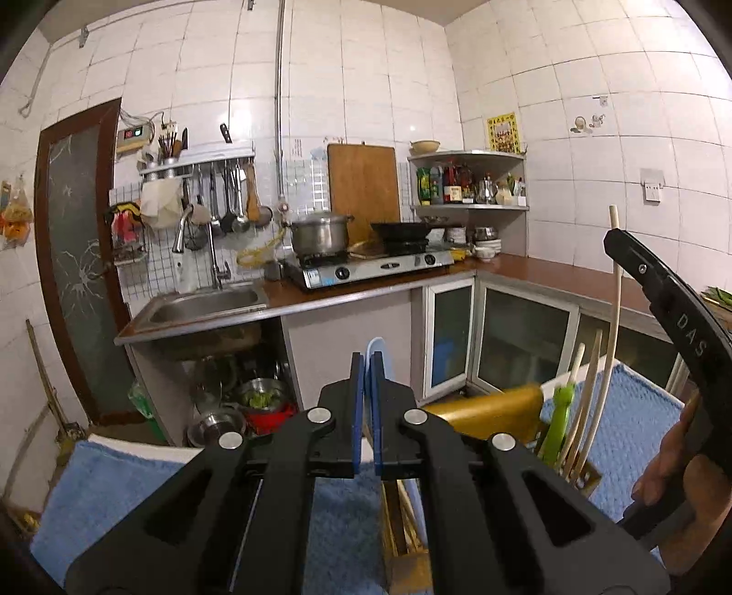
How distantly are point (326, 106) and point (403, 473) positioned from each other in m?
1.693

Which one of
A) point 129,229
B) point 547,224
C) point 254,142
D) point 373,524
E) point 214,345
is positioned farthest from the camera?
point 547,224

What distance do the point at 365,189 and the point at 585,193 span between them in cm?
125.2

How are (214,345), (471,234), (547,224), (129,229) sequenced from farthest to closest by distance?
(471,234), (547,224), (129,229), (214,345)

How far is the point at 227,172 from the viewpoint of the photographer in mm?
1145

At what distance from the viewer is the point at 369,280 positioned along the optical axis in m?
1.118

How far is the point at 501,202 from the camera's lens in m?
1.456

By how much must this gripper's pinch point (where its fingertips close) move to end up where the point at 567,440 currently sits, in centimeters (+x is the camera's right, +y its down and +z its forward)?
(15.1, 7.7, 1.9)

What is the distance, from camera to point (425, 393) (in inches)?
51.65

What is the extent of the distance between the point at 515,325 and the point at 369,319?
654mm

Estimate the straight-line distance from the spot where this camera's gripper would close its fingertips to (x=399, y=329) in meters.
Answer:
1.108

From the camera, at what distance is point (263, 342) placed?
1016mm

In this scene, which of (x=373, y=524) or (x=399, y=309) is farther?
(x=399, y=309)

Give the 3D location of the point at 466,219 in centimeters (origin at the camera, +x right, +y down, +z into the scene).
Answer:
(72.5, -51.5, 189.4)

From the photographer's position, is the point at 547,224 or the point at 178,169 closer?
the point at 178,169

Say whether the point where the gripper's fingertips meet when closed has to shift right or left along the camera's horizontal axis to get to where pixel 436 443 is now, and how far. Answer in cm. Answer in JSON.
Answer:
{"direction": "right", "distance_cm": 1.9}

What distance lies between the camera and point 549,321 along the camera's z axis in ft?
3.116

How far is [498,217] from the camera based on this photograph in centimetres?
167.7

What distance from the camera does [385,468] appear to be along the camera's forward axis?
0.063m

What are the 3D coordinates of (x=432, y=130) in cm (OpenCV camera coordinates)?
(45.4, -110.1, 167.2)

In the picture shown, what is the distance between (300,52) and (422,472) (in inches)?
73.18

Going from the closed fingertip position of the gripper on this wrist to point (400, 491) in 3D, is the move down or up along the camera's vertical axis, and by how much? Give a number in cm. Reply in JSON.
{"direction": "down", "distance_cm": 9.3}

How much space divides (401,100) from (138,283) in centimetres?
188.3

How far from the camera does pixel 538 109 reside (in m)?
1.189

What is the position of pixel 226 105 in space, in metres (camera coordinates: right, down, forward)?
(-0.719, -0.966, 1.096)

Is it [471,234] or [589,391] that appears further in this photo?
[471,234]

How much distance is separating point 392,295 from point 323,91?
1219 mm
